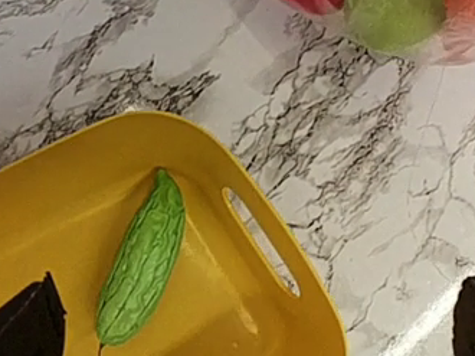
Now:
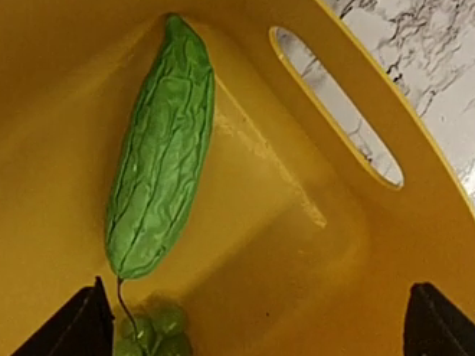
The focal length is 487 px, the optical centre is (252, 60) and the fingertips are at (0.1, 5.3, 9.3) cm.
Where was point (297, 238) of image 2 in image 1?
[233, 334]
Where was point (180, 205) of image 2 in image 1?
[152, 296]
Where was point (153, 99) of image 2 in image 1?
[142, 223]
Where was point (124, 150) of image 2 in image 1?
[118, 255]
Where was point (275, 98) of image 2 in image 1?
[226, 235]
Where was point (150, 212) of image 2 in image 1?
[131, 298]
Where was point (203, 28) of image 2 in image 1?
[182, 180]
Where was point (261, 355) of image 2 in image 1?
out of view
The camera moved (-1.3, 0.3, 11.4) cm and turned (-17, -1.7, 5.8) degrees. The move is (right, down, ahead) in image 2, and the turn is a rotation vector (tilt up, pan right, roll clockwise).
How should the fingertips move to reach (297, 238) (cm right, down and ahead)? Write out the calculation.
In image 1: (233, 334)
Lens distortion: too large to triangulate
Estimated depth ≈ 25.1 cm
Right of the camera ≈ 2.4 cm
Down from the camera ≈ 9.6 cm
Offset = (right, down, depth) - fingertips = (2.4, 9.6, 25.1) - (0.1, 5.3, 9.3) = (2.3, 4.3, 15.8) cm
Between the fingers? no
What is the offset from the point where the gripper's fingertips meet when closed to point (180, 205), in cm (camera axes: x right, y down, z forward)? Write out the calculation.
In image 1: (152, 296)
Lens distortion: too large to triangulate
Estimated depth ≈ 21.7 cm
Right of the camera ≈ -3.3 cm
Down from the camera ≈ 6.7 cm
Offset = (right, down, depth) - fingertips = (-3.3, 6.7, 21.7) - (0.1, 5.3, 9.3) = (-3.4, 1.4, 12.4) cm
Between the fingers? no
